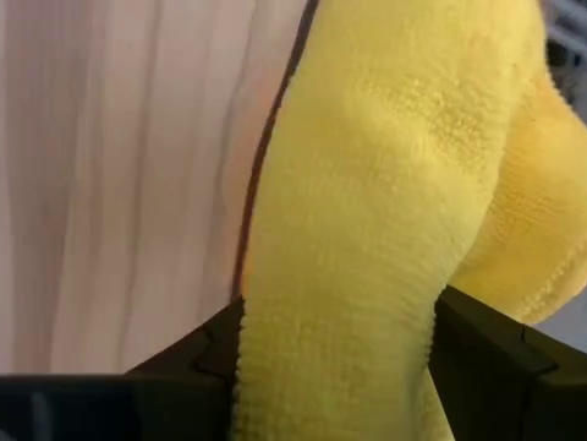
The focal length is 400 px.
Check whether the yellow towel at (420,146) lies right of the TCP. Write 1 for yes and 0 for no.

1

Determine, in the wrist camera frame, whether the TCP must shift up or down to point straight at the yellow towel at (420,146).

up

